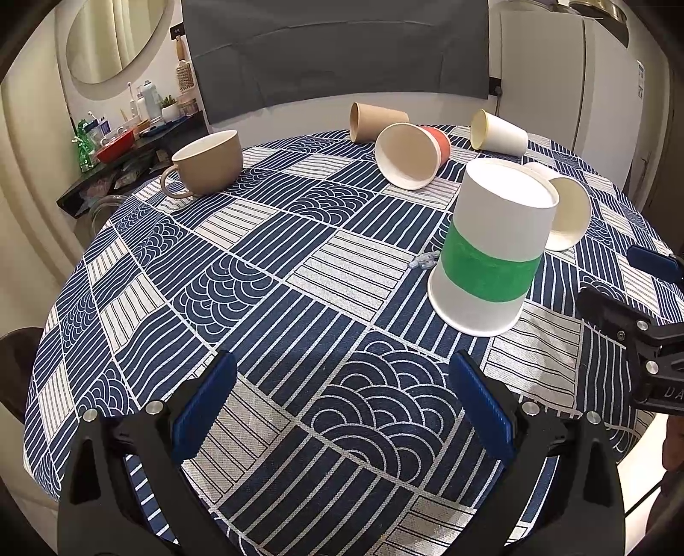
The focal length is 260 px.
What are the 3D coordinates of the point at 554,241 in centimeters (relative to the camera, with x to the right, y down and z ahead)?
(21.4, -3.8, 19.9)

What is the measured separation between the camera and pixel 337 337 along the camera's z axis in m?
0.162

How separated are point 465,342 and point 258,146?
0.474 meters

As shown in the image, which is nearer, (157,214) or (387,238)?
(387,238)

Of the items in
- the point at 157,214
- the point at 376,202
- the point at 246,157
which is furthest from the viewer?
the point at 246,157

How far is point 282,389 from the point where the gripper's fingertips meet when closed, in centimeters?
4.6

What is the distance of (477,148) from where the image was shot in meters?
0.357

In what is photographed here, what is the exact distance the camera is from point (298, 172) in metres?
0.334

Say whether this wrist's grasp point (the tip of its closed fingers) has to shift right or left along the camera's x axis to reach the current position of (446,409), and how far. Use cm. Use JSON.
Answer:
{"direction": "right", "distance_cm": 5.7}

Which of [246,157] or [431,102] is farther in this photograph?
[431,102]

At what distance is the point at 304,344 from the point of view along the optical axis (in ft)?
0.524

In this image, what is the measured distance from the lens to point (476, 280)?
0.129 metres

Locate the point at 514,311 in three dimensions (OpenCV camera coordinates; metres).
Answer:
(0.110, 0.020, 0.140)

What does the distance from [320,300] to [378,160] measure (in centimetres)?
18.8

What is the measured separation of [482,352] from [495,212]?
0.088m

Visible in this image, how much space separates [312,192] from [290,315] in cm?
16.8

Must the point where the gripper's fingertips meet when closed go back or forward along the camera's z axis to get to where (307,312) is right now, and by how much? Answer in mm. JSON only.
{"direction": "forward", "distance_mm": 47}

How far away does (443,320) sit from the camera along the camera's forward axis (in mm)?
162

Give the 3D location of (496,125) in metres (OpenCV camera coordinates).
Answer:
(0.246, -0.243, 0.312)

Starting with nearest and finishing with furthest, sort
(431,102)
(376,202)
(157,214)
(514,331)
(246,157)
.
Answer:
(514,331)
(376,202)
(157,214)
(246,157)
(431,102)

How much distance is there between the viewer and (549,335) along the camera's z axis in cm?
14.1

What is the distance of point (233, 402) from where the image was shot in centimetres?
13.5

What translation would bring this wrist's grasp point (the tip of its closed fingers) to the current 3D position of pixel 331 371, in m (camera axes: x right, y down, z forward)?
(-0.006, 0.019, 0.016)

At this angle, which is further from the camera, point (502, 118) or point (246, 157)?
point (502, 118)

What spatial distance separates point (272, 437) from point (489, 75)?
1317 millimetres

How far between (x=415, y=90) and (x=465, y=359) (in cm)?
107.7

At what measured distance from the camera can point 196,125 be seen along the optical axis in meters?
0.750
